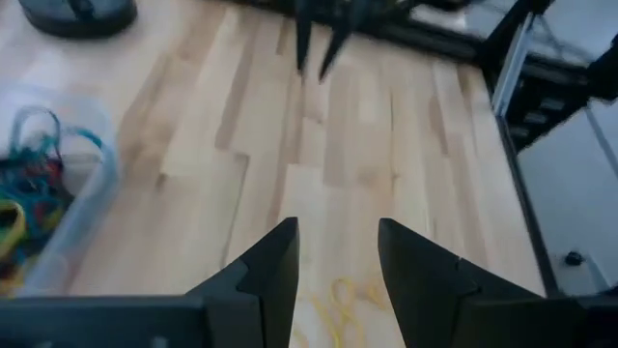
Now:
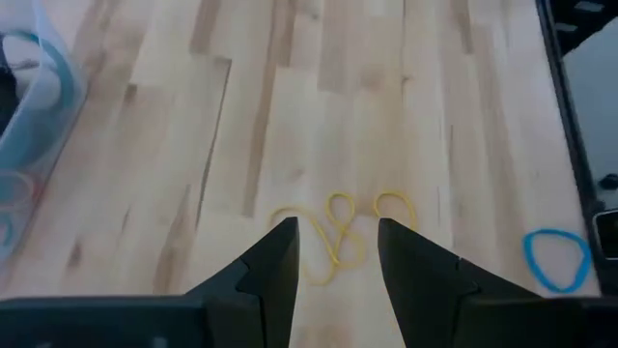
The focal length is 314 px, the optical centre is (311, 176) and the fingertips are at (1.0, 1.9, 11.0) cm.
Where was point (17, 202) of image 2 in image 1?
[54, 284]
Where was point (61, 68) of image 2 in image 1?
[106, 159]
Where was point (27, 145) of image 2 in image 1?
[75, 231]
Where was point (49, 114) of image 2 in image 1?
[94, 201]
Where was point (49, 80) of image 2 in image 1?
[99, 172]
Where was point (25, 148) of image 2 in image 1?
[73, 233]
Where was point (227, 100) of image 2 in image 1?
[244, 192]
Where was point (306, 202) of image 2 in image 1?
[312, 288]
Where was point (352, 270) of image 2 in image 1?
out of view
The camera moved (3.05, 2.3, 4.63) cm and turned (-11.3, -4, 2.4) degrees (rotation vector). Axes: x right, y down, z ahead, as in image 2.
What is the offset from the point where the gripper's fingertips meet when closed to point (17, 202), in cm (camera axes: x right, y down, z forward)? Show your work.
In image 1: (54, 284)
Lens distortion: small
Without the rotation = (54, 284) rotated by (11.3, 4, -2.4) degrees = (102, 224)
Shift in x = 102 - 17 = 85 px
Pixels from centre = 102 - 311 = -209 px
Depth = (focal length * move right - pixels from centre * move ahead) / shift = (314 * 3.05 - (-209) * 4.63) / 85 = (957.7 - (-967.67)) / 85 = 1925.37 / 85 = 22.7 cm
Right of the camera ~ -21.6 cm
Down from the camera ~ 1.9 cm
From the fingertips = (right, down, depth) - fingertips = (-21.6, 1.9, 22.7) - (1.0, 1.9, 11.0) = (-22.6, 0.0, 11.7) cm
Would the fingertips close on that exact spot? no
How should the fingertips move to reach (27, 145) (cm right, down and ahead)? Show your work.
In image 1: (75, 231)
Lens distortion: small
Without the rotation = (75, 231) rotated by (11.3, 4, -2.4) degrees = (112, 176)
Shift in x = 112 - 27 = 85 px
Pixels from centre = 112 - 311 = -199 px
Depth = (focal length * move right - pixels from centre * move ahead) / shift = (314 * 3.05 - (-199) * 4.63) / 85 = (957.7 - (-921.37)) / 85 = 1879.07 / 85 = 22.1 cm
Right of the camera ~ -20.3 cm
Down from the camera ~ -2.2 cm
From the fingertips = (right, down, depth) - fingertips = (-20.3, -2.2, 22.1) - (1.0, 1.9, 11.0) = (-21.3, -4.1, 11.1) cm
Would the fingertips close on that exact spot? no
